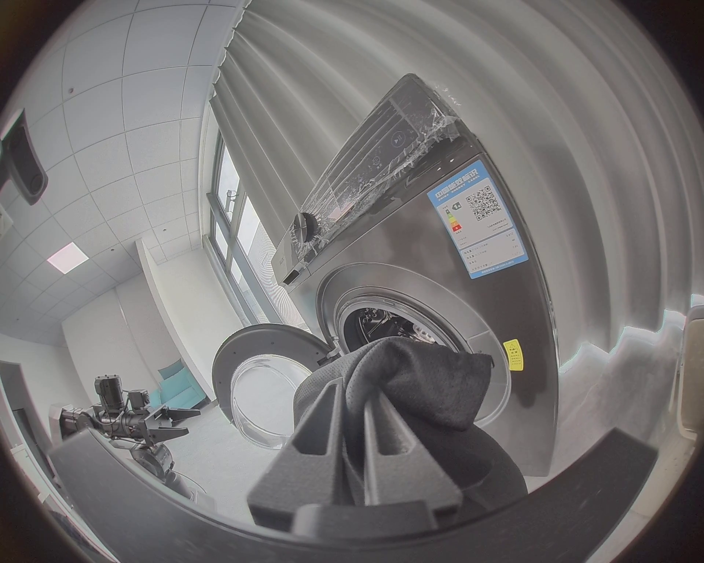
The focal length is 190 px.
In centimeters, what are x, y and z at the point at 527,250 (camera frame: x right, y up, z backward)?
(17.0, 3.0, -14.4)

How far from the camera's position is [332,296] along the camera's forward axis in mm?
425

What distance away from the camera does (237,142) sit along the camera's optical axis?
103.9 cm

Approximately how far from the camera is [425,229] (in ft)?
0.682

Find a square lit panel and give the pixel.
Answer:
(68, 257)

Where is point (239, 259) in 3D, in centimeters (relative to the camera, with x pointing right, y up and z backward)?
(-166.2, 32.5, -255.0)

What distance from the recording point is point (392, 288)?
294 mm

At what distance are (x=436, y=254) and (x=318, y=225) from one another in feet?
0.670

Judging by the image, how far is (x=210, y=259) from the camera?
324.9 cm

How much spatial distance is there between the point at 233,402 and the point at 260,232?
2000mm

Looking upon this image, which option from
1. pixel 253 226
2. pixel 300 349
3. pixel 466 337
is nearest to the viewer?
pixel 466 337

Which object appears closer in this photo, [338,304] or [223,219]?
[338,304]

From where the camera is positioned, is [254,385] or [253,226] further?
[253,226]

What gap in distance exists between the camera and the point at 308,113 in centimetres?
68.8

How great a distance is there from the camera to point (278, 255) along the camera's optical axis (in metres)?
0.505

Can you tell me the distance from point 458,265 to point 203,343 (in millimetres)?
3970

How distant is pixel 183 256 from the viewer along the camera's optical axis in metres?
3.038

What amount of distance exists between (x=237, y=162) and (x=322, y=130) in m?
0.869
